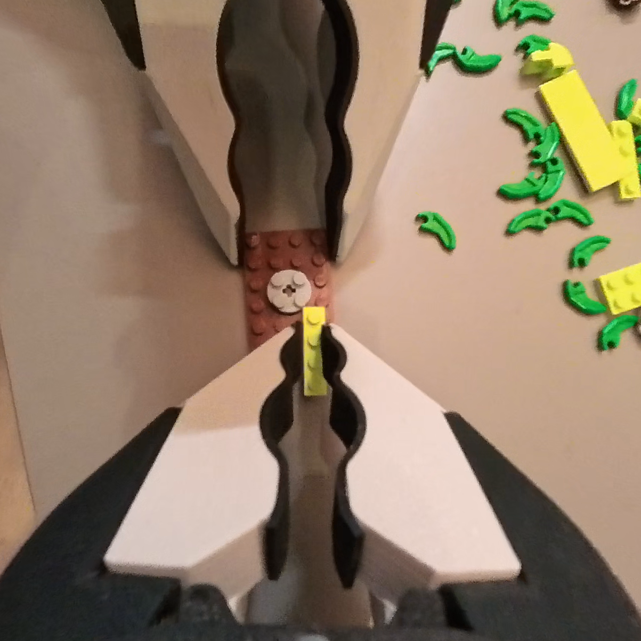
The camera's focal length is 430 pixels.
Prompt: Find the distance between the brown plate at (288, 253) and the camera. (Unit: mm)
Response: Looks like 166 millimeters.

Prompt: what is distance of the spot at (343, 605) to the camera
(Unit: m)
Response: The spot at (343, 605) sits about 0.147 meters away.

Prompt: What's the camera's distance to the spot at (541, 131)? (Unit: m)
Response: 0.183 meters, roughly.

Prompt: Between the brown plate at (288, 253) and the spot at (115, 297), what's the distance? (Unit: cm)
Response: That's roughly 6.6 centimeters.

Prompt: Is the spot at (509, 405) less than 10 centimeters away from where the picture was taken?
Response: no

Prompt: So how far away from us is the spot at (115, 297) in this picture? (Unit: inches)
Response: 6.3 inches from the camera.

